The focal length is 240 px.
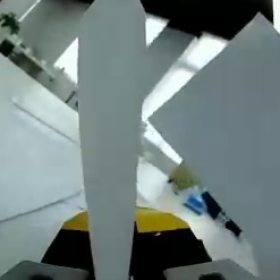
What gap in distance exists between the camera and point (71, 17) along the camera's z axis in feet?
16.17

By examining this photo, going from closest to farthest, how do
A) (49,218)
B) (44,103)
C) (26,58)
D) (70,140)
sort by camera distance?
1. (49,218)
2. (70,140)
3. (44,103)
4. (26,58)

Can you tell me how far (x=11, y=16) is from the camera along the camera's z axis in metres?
2.81

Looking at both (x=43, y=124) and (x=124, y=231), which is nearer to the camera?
(x=124, y=231)

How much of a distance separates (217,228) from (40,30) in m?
6.05

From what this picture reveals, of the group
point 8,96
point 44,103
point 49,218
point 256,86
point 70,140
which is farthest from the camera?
point 44,103

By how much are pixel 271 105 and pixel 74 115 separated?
0.92 m

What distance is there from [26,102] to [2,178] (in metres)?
0.38

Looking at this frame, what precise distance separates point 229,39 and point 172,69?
970 millimetres

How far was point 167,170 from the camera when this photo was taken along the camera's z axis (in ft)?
9.23

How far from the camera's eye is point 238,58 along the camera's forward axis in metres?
0.26

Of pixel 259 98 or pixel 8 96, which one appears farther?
pixel 8 96

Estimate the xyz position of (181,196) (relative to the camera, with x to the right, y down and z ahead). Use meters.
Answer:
(0.227, 0.311, 1.260)

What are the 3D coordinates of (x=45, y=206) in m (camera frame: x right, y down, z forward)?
(-0.085, 0.065, 0.206)

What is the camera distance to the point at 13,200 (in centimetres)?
17.0

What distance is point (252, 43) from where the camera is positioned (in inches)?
10.10

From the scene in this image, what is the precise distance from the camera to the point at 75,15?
192.77 inches

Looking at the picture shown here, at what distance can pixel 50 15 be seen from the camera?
17.718 ft

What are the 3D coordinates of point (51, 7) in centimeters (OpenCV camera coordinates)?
(-246.0, -362.8, 556.9)

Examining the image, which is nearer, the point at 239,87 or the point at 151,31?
the point at 239,87

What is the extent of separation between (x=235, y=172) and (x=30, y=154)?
25.2cm

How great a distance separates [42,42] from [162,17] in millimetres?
3035

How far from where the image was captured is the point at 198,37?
3275 millimetres
